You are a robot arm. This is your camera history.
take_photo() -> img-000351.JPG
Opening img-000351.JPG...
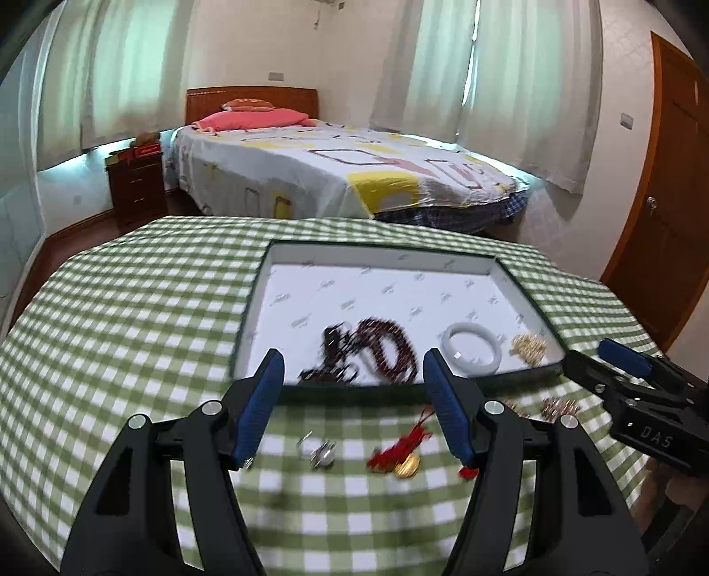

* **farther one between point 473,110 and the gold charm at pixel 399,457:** Point 473,110.
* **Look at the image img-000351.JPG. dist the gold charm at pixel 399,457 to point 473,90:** 1954 millimetres.
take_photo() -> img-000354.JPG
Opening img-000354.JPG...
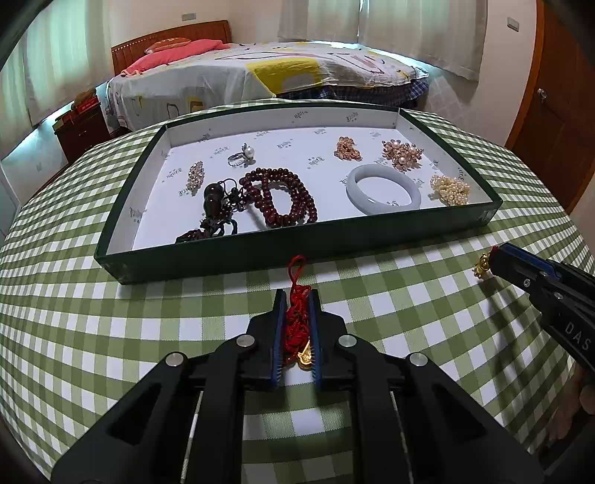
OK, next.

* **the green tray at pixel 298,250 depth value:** 134 millimetres.
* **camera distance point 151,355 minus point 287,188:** -90 millimetres.
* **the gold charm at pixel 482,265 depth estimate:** 133 millimetres.
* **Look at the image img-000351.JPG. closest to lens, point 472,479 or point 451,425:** Point 451,425.
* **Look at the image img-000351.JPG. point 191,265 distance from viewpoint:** 325 millimetres.
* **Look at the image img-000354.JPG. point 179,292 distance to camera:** 130 millimetres.
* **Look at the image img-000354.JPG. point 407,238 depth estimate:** 154 millimetres.
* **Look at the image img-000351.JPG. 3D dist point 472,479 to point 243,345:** 211 millimetres.
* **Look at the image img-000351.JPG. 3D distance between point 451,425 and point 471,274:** 349 millimetres.
